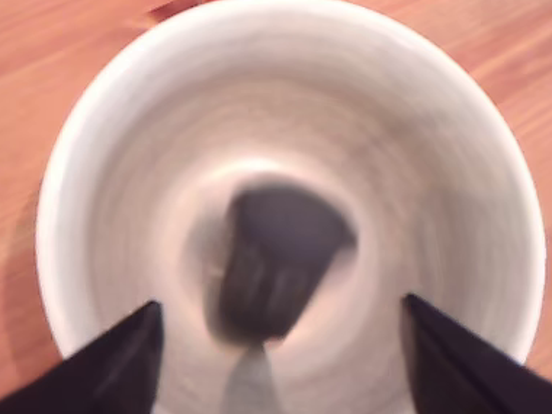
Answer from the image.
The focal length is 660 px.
Question: Distance from camera to the spot at pixel (443, 153): does it exceed 100 mm? True or false?
Answer: true

Question: What's the distance from my viewpoint to the green bowl near (96, 160)? Answer in millimeters. A rough figure will do.
Answer: about 158 mm

Question: depth of the spot at pixel (177, 131)
Answer in millimeters. A rough figure will do.
Answer: about 196 mm

